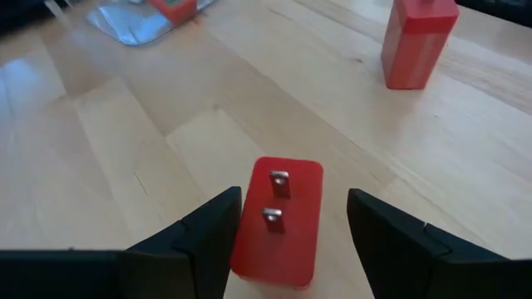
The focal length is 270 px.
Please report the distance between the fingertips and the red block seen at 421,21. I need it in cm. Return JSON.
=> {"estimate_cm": 12.9}
